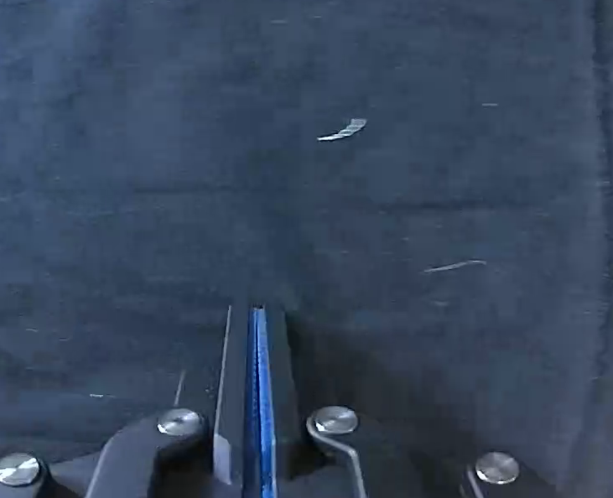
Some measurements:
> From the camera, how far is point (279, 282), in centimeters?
13.4 cm
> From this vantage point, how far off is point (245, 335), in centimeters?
11.5 cm
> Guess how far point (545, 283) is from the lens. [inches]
5.2 in
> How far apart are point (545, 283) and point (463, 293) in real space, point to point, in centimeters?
2.5 cm
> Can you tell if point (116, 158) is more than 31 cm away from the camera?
No
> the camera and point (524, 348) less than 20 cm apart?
Yes
